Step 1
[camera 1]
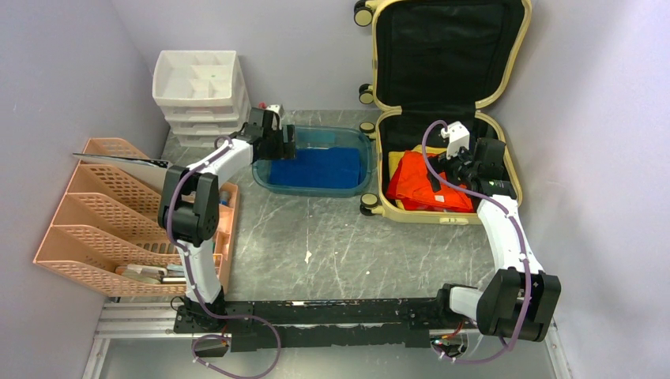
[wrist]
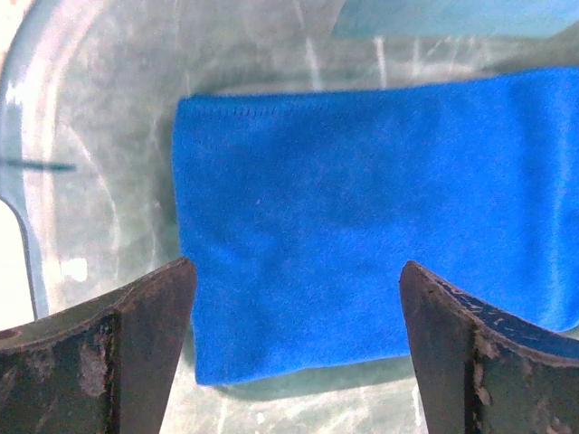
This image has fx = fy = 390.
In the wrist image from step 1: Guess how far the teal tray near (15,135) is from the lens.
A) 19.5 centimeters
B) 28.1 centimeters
A
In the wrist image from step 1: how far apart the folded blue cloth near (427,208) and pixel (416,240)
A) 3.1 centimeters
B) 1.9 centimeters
B
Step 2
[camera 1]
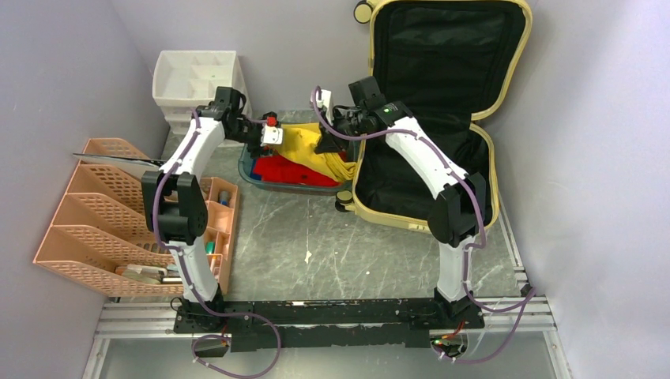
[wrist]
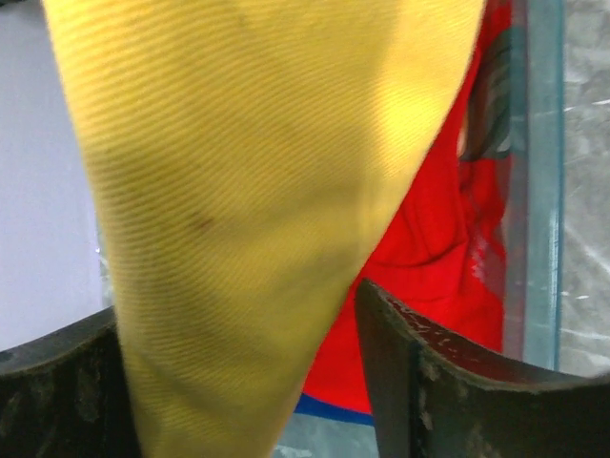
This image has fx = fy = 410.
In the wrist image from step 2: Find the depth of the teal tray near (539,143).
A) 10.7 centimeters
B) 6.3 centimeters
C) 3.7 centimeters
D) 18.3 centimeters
D
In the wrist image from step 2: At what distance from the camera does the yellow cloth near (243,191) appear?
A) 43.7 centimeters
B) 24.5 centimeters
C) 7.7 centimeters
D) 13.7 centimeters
C
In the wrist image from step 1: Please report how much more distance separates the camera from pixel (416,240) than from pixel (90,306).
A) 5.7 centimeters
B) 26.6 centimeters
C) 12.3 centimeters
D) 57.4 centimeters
C
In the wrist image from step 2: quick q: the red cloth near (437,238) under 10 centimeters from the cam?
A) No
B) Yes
A
